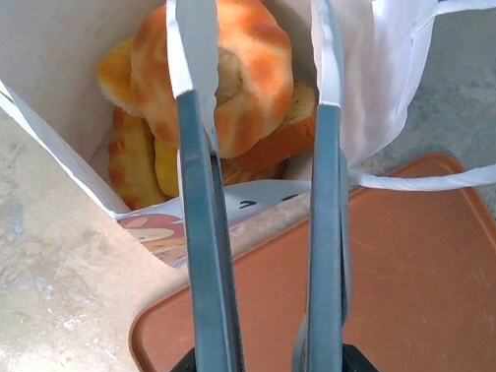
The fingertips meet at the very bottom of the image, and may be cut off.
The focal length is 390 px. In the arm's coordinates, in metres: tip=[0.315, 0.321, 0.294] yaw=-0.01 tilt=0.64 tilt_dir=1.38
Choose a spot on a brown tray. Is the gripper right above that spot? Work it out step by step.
Brown tray: pixel (449, 317)
Spot straight below the gripper: (272, 365)
Error right in the picture ≈ 0.216 m
Error up in the picture ≈ -0.010 m (measured parallel to the ground, though from here the point appears above the landing spot)
Picture right, in the arm's axes = (cos(yaw), sin(yaw)) = (cos(-0.01), sin(-0.01)) = (1.000, -0.010)
Picture up, in the arm's axes = (-sin(yaw), cos(yaw)) = (0.010, 1.000)
Move = error right × picture right + error up × picture up = 0.216 × (1.000, -0.010) + (-0.010) × (0.010, 1.000) = (0.216, -0.012) m
Goal = tip + move = (0.315, 0.321) + (0.216, -0.012) = (0.531, 0.309) m
Distance to move = √(0.216² + (-0.012)²) = 0.216 m
Lined up (within 0.02 m)? 0.216 ≥ 0.02, so no
